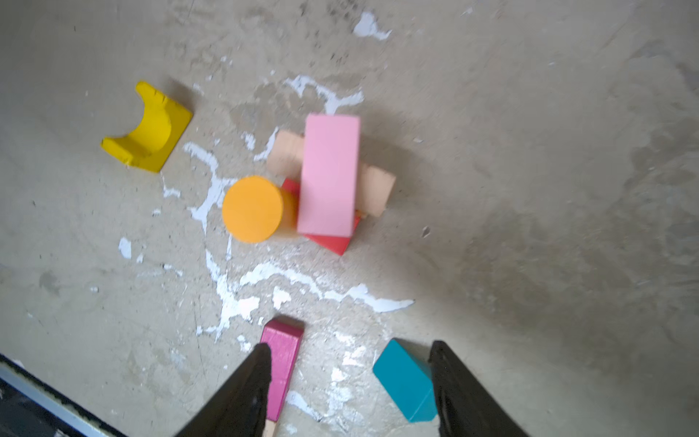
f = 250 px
Operator: Which way, up or down in the image, would the red block at pixel x=333, y=243 have to slide to end up at the pink block at pixel x=331, y=143?
Robot: up
Operator: Would the gripper, opening to 4.6 cm, be too small for the pink block at pixel x=331, y=143? Reply YES or NO.
Robot: NO
